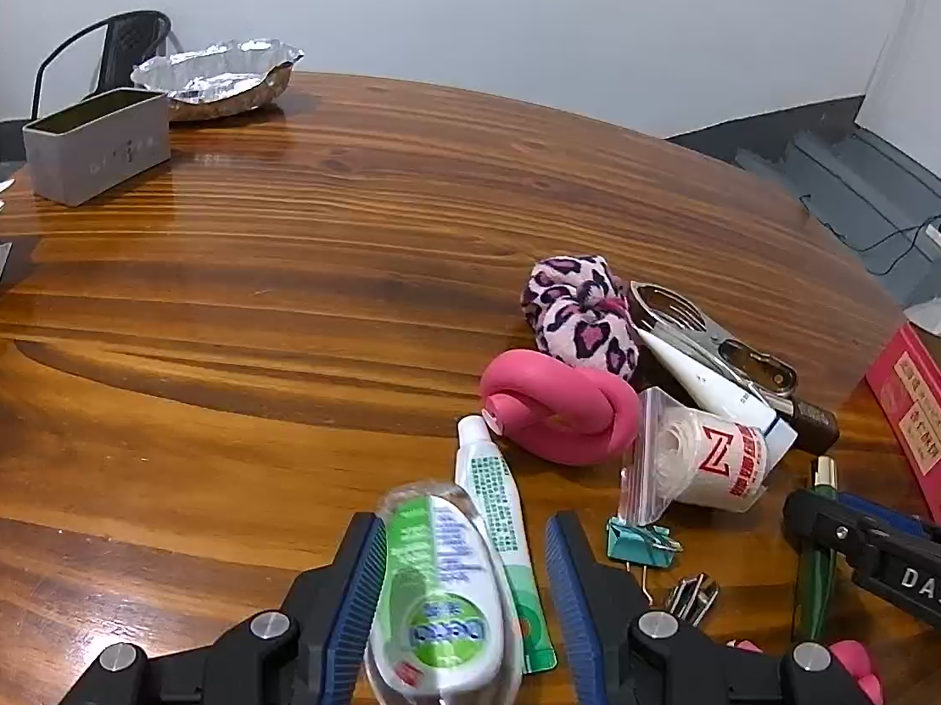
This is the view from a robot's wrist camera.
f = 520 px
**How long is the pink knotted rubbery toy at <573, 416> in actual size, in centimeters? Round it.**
approximately 6 cm

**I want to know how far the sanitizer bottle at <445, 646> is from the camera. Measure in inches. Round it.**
approximately 4 in

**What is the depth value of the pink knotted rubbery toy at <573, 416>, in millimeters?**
approximately 179 mm

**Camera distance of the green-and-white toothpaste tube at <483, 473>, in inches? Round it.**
approximately 7 in

